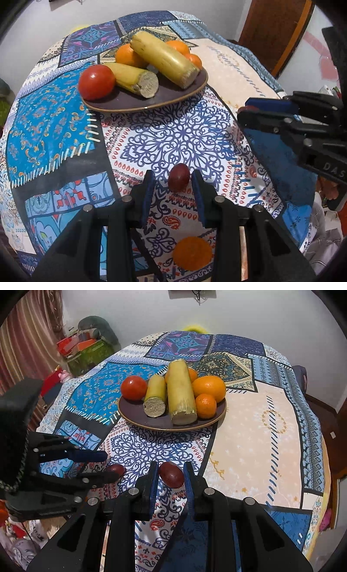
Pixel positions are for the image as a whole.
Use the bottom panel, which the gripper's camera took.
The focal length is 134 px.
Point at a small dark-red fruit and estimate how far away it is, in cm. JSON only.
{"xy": [171, 474], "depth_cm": 11.1}
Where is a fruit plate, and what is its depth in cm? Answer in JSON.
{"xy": [138, 411], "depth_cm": 22.6}
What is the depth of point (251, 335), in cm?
78.2
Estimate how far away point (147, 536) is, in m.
0.121
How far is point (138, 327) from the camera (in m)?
1.068
